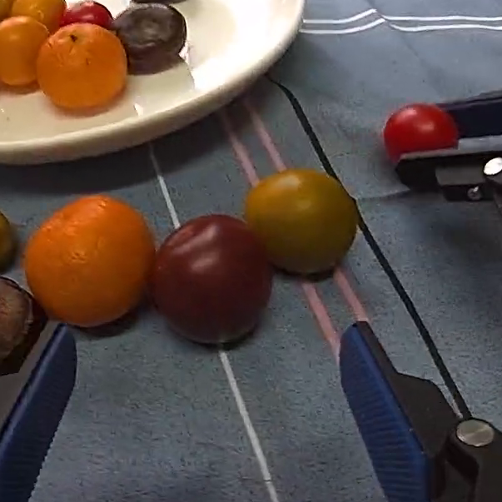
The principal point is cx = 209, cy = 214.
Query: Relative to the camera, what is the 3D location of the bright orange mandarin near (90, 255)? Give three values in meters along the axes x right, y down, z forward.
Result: (-0.036, 0.016, 0.158)
